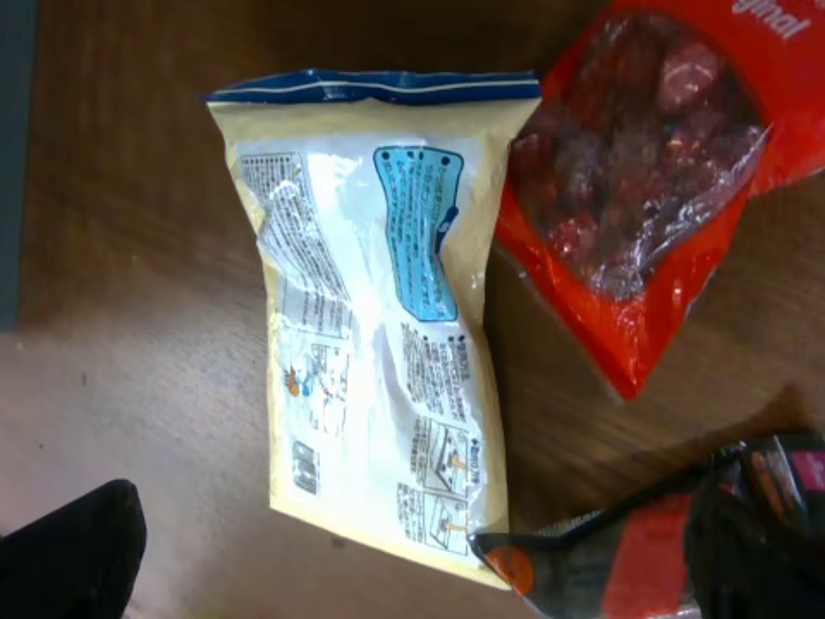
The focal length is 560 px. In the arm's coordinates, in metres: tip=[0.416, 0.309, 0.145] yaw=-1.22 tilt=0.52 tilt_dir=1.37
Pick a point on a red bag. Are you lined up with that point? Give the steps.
Red bag: at (715, 95)
Spot straight below the gripper: (573, 338)
Error right in the image ≈ 0.044 m
Error up in the image ≈ 0.082 m
Image right, in the arm's axes = (cos(yaw), sin(yaw)) = (cos(-1.22), sin(-1.22)) = (0.344, -0.939)
Image up, in the arm's axes = (-sin(yaw), cos(yaw)) = (0.939, 0.344)
Move = error right × image right + error up × image up = 0.044 × (0.344, -0.939) + 0.082 × (0.939, 0.344) = (0.092, -0.013) m
New position = tip + move = (0.416, 0.309) + (0.092, -0.013) = (0.508, 0.296) m
Length of the move = √(0.092² + (-0.013)²) = 0.093 m
Lined up (within 0.02 m)? 0.093 ≥ 0.02, so no
